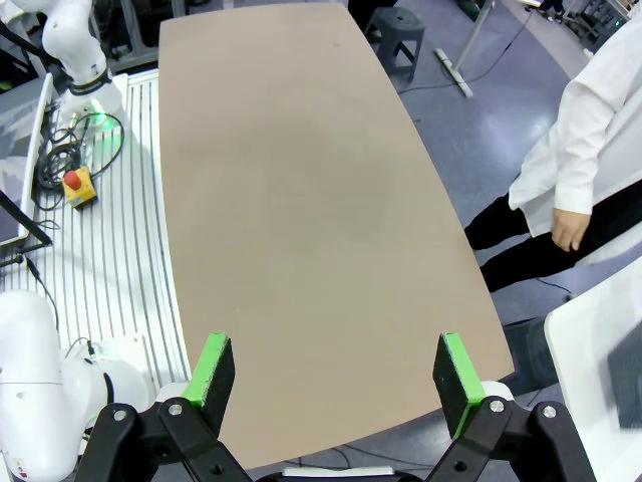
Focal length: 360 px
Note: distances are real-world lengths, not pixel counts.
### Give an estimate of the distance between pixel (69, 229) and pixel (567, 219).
1148 mm

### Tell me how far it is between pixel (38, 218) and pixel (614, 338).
1558 mm

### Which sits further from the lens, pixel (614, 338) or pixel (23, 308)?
pixel (614, 338)

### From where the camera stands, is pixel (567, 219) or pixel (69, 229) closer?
pixel (567, 219)

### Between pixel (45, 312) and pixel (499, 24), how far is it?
3907 mm

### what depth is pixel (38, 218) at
760 mm

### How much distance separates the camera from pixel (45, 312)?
367 mm

